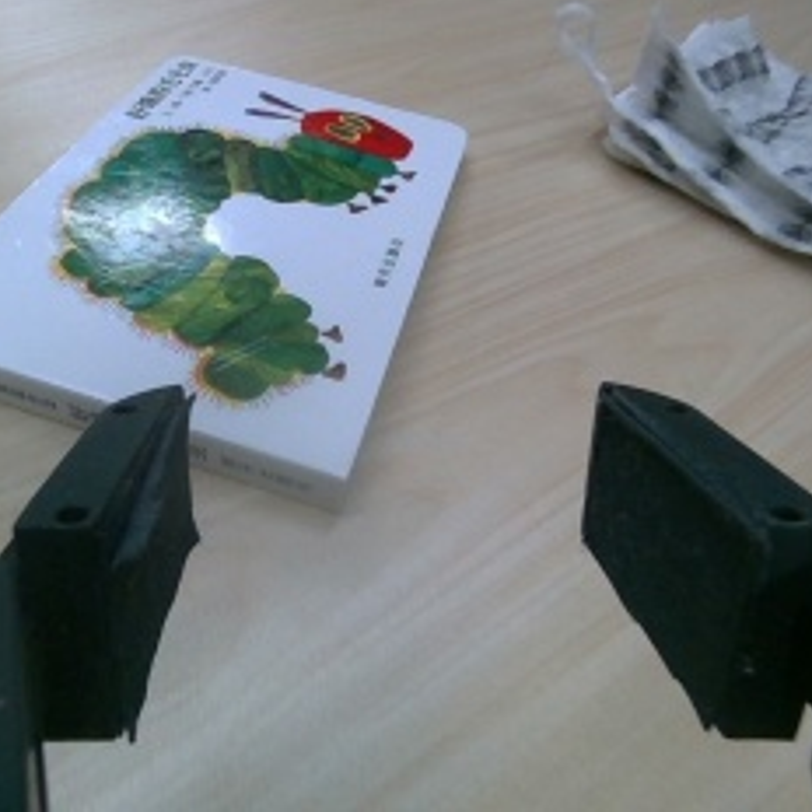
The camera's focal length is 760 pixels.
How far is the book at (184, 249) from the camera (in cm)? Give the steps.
True span ≈ 12.5 cm
Edge pixels: (18, 196), (401, 319)
Apparent span = sqrt((401 - 18)^2 + (319 - 196)^2) = 402 px
Depth = focal length * true span / apparent span = 760 * 12.5 / 402 = 23.6 cm
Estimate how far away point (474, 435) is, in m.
0.214
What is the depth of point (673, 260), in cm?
27.5
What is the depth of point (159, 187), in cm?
24.9
